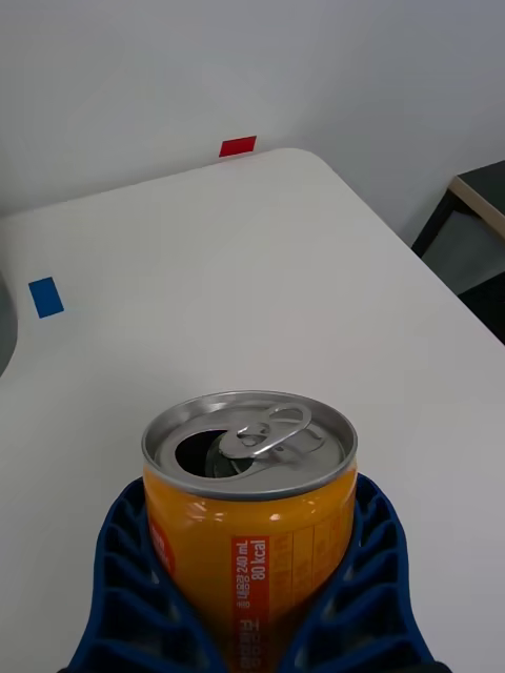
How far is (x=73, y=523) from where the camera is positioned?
0.806 feet

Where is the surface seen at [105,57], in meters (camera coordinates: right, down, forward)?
(-0.113, -0.218, 0.318)

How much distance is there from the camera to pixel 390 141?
58.3 cm

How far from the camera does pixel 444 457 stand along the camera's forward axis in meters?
0.30

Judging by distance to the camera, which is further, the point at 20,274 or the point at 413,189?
the point at 413,189

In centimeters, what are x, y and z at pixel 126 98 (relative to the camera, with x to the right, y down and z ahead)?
(-10.7, -20.6, 35.2)

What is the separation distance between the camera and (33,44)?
0.29m

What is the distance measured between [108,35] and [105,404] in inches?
10.80

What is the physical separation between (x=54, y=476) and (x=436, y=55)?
59.8 cm

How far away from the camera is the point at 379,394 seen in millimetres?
323

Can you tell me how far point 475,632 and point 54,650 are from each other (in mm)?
239

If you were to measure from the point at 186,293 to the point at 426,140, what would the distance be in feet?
1.64

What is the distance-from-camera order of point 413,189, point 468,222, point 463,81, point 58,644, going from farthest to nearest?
point 468,222 > point 413,189 > point 463,81 > point 58,644

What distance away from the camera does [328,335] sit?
347mm

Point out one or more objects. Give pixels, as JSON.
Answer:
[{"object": "can", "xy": [247, 504]}]

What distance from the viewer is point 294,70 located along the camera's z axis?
1.361 feet

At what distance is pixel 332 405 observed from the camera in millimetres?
313

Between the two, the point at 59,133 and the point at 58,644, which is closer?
the point at 58,644
